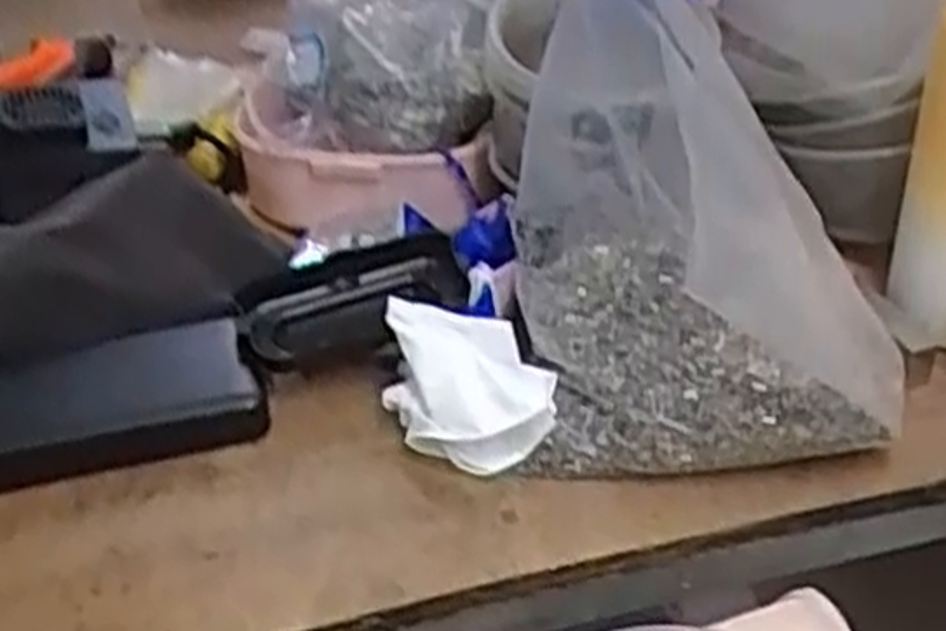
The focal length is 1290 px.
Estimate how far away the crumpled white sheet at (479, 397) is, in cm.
58.3
